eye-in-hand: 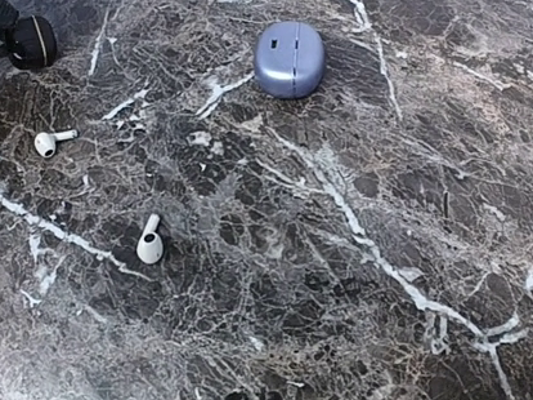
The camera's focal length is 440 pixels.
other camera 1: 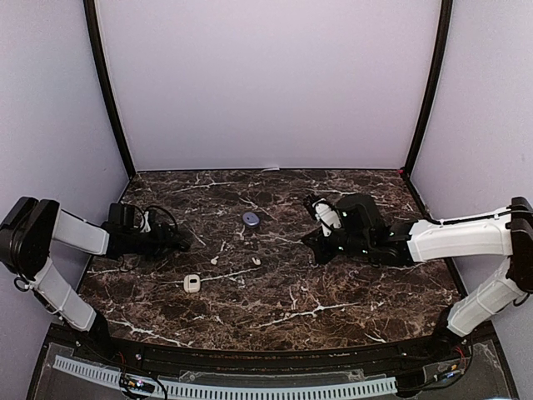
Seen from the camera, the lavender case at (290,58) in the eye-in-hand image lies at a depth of 279 millimeters.
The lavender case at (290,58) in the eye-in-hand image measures 47 millimeters across.
